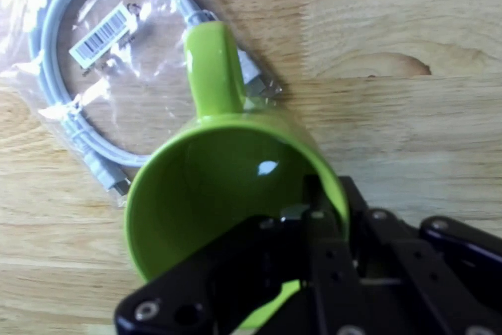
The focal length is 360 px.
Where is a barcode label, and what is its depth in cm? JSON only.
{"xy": [110, 30], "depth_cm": 24.1}
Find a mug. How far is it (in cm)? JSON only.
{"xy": [223, 175], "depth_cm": 21.8}
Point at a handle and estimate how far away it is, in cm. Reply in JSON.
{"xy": [214, 73], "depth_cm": 14.2}
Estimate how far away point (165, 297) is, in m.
0.088
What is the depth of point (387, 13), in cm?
23.0
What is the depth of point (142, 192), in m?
0.148
